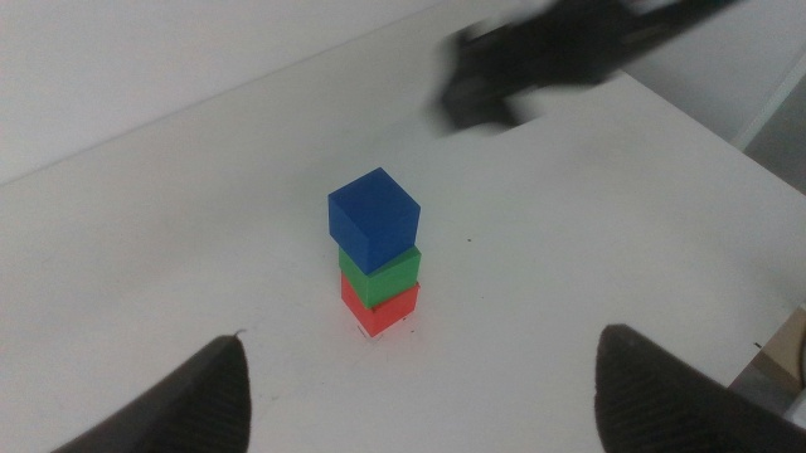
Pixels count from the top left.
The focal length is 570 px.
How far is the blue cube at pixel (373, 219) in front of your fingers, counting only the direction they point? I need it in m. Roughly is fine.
approx. 0.29 meters

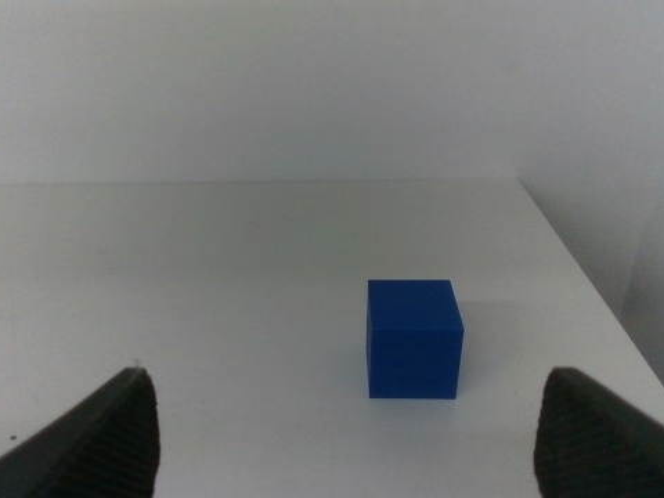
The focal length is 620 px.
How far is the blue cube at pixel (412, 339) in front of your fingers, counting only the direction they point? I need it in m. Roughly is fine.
approx. 0.20 meters

